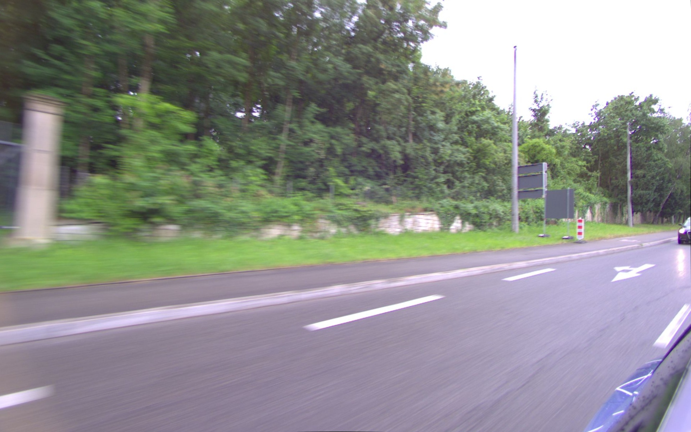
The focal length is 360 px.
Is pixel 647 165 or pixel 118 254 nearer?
pixel 118 254

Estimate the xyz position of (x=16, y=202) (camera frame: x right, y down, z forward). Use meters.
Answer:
(-7.90, -0.22, 8.70)

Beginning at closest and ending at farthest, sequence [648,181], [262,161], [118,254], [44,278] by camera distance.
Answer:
[44,278], [118,254], [262,161], [648,181]

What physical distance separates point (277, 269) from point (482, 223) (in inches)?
674

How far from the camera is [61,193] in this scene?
921 centimetres

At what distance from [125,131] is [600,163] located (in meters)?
55.6

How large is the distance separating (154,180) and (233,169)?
5.46 m

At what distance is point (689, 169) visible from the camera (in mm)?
49542

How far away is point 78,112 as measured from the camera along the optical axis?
11972 mm

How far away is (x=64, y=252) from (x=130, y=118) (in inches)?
270

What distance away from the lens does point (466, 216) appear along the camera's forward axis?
21.1 m

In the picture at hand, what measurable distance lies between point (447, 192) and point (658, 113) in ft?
136

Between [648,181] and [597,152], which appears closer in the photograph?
[648,181]

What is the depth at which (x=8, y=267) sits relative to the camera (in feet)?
21.4

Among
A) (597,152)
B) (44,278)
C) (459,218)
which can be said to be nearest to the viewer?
(44,278)

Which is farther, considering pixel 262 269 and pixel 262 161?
pixel 262 161

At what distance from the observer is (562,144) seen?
37.0 metres

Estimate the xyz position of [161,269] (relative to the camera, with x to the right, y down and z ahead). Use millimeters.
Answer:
(-3790, 1170, 7533)

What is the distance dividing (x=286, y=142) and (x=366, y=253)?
7023mm

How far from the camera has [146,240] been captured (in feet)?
31.8

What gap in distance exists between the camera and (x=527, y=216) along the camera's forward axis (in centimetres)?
2583

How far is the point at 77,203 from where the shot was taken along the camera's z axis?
360 inches

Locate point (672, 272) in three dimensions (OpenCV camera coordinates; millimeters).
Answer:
(9068, 1597, 9779)
